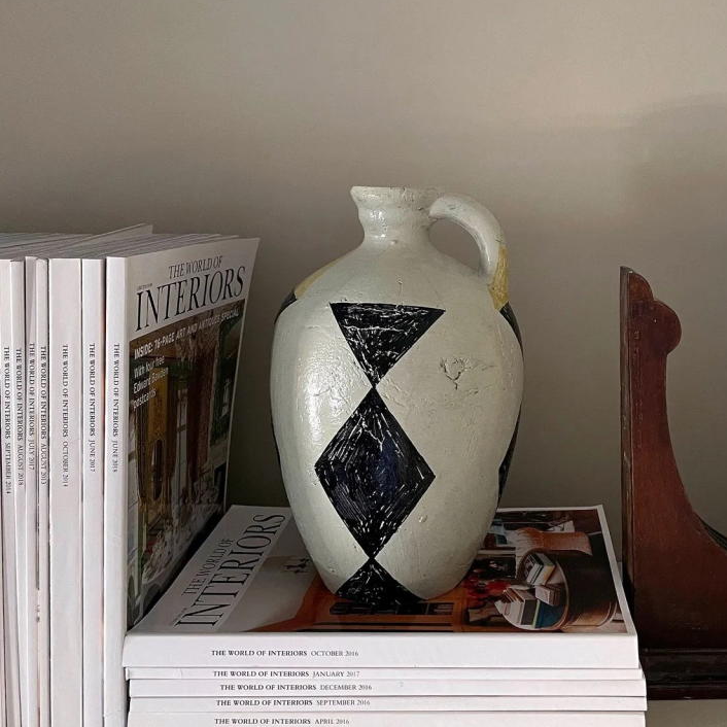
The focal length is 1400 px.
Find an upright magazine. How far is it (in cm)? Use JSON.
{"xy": [165, 424], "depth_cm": 83.8}
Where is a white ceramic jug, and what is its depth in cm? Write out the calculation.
Location: (399, 401)
Opposite edges: (380, 607), (417, 191)
Apparent span = sqrt((417 - 380)^2 + (607 - 191)^2) = 418 px
Actual span: about 24.2 cm
Distance = focal length * actual span / apparent span = 1400 * 24.2 / 418 = 81.1 cm
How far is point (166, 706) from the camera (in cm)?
76.8
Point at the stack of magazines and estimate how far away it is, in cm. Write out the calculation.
Location: (393, 664)
Opposite edges: (128, 664), (633, 646)
Apparent span = sqrt((633 - 128)^2 + (664 - 646)^2) = 505 px
Actual span: about 27.7 cm
Distance = focal length * actual span / apparent span = 1400 * 27.7 / 505 = 76.8 cm
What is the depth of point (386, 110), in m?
1.021
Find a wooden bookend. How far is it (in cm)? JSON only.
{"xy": [703, 568], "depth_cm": 86.0}
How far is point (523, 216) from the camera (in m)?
1.021
